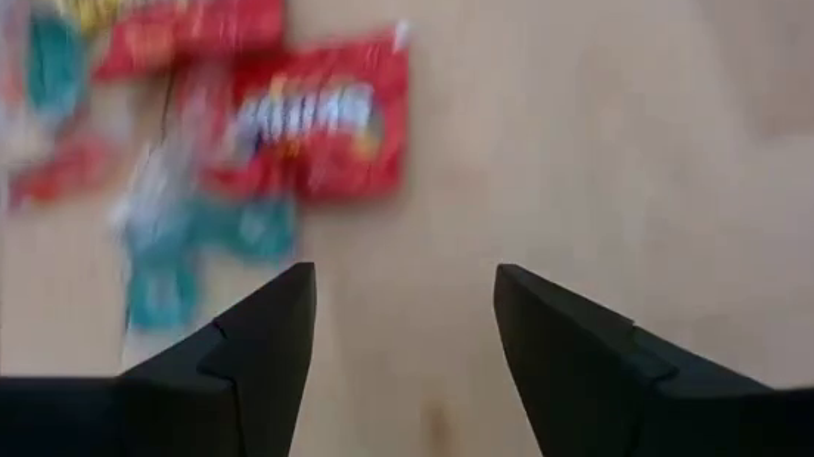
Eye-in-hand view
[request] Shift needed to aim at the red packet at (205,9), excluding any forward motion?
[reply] 7.3 centimeters to the left / 5.9 centimeters up
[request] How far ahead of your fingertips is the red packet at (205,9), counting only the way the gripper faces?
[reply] 10.4 centimeters
